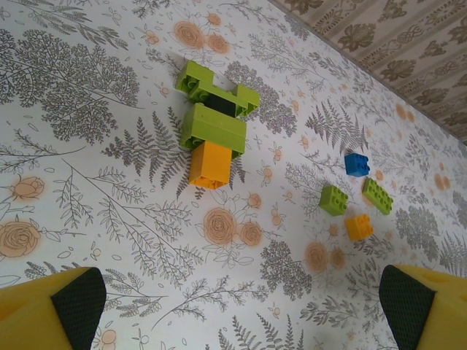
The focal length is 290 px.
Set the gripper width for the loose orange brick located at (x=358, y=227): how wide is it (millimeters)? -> about 37 millimeters
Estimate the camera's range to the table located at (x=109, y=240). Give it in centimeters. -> about 24.5 centimeters
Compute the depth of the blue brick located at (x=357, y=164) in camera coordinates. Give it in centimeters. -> about 44.4 centimeters
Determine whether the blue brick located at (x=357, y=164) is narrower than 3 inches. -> yes
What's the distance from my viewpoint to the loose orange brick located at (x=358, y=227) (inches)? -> about 15.9 inches
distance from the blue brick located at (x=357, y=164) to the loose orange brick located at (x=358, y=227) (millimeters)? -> about 100 millimeters
